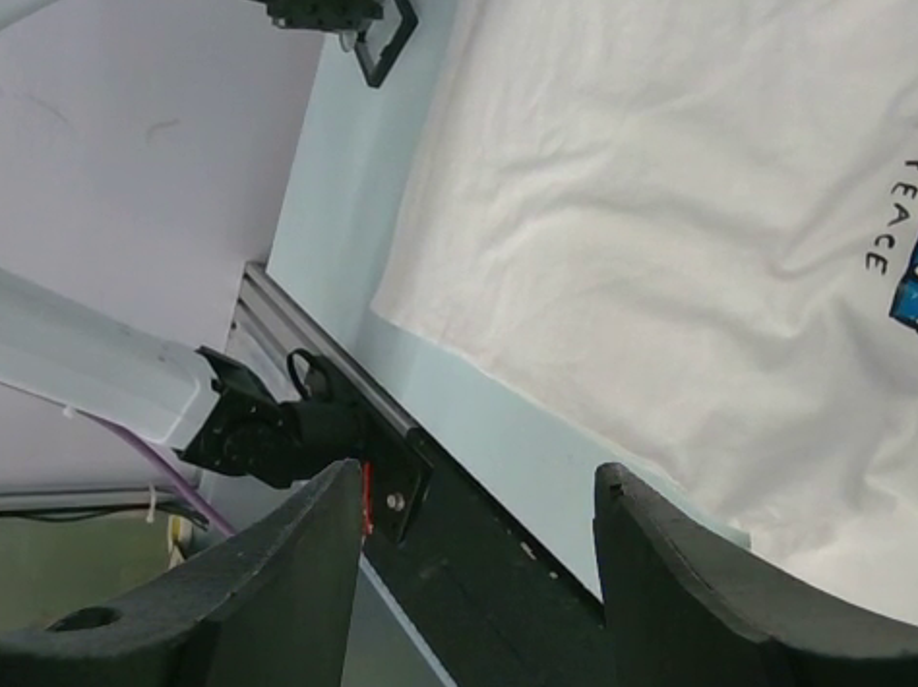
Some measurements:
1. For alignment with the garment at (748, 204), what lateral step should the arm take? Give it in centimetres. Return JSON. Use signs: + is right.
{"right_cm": 12.7}
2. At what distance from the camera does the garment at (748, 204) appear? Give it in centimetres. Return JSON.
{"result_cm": 35.8}
